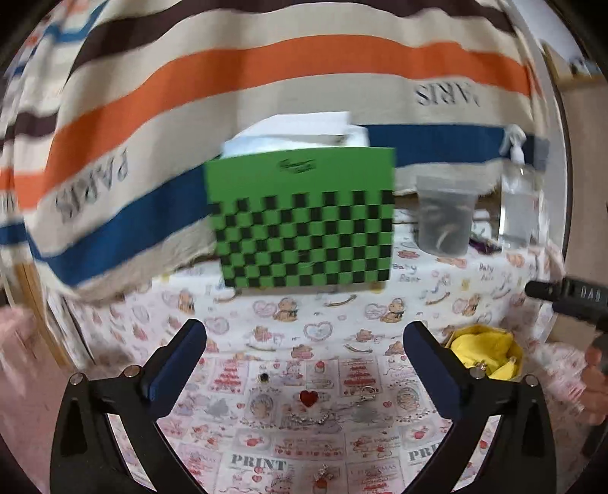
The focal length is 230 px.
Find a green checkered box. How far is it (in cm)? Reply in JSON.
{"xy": [304, 224], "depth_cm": 21.3}
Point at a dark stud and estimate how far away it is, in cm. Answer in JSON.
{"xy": [262, 377], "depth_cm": 28.0}
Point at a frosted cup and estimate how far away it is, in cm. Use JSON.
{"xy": [445, 219], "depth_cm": 26.0}
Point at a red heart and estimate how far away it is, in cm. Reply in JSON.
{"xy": [308, 397], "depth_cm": 24.5}
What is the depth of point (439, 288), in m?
0.261
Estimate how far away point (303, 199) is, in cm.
20.4
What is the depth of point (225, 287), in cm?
26.5
